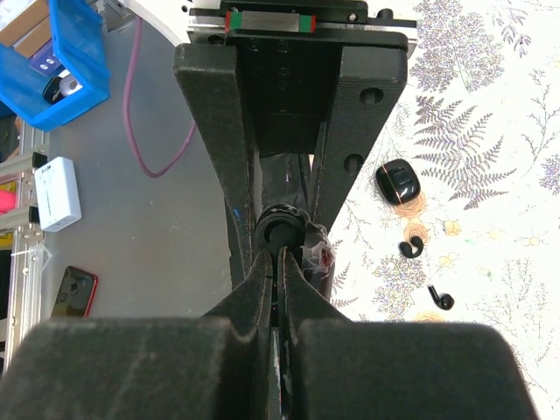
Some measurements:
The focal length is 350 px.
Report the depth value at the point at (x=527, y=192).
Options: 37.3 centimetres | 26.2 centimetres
37.3 centimetres
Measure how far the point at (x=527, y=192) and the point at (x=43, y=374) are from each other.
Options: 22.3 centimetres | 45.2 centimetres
45.2 centimetres
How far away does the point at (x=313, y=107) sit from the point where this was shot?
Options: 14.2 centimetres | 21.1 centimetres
14.2 centimetres
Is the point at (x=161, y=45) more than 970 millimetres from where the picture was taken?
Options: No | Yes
No
